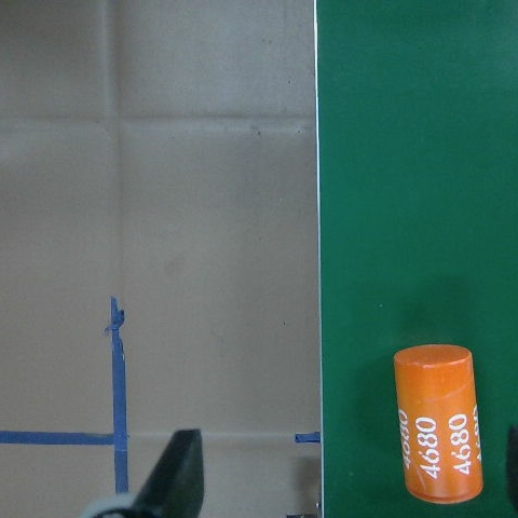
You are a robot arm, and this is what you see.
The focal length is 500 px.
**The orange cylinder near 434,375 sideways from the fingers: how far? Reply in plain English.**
0.053 m to the right, more or less.

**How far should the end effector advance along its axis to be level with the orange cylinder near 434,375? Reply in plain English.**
0.115 m forward.

